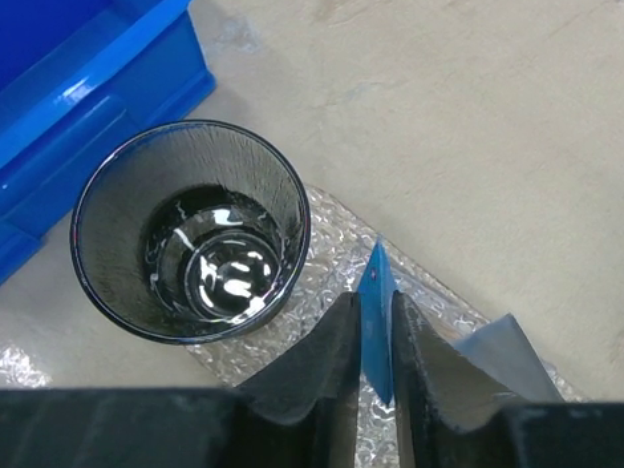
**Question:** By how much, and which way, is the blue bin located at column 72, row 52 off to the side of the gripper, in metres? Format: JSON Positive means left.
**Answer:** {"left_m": 0.183}

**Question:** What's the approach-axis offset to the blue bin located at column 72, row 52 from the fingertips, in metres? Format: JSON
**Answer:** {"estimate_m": 0.202}

